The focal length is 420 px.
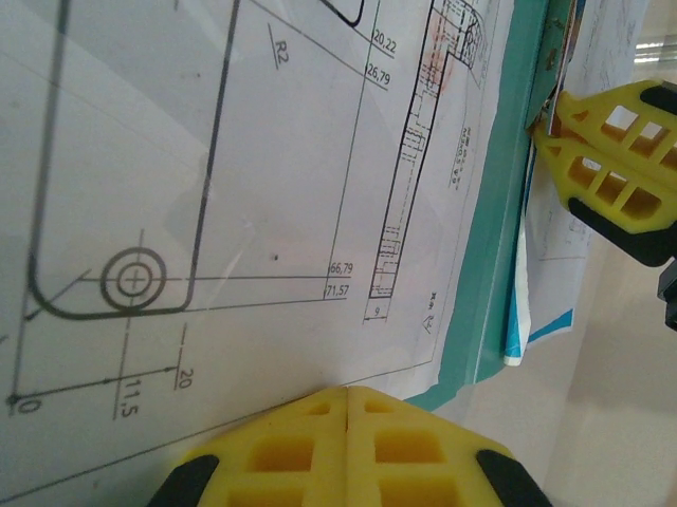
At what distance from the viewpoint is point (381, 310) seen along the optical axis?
0.324ft

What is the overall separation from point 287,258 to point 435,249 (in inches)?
2.17

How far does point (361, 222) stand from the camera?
87mm

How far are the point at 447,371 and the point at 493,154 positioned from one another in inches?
2.94

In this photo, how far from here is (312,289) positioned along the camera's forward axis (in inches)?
3.13

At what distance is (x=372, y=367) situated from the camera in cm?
10.1

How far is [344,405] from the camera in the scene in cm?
8.1

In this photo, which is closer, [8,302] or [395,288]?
[8,302]

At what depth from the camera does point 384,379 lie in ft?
0.351

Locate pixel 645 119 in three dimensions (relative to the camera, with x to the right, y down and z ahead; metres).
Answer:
(0.103, -0.045, 0.138)

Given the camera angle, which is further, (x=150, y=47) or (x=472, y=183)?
(x=472, y=183)

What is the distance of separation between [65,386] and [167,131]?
33 millimetres

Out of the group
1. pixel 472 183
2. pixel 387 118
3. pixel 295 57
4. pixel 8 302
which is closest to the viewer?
pixel 8 302

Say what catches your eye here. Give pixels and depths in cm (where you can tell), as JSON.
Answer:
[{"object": "files", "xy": [264, 190], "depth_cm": 6.6}, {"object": "teal folder", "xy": [489, 275]}]

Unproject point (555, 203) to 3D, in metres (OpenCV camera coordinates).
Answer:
(0.100, -0.023, 0.191)

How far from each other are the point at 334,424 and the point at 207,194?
0.148ft

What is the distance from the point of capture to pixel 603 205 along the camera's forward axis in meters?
0.152

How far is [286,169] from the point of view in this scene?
0.068m
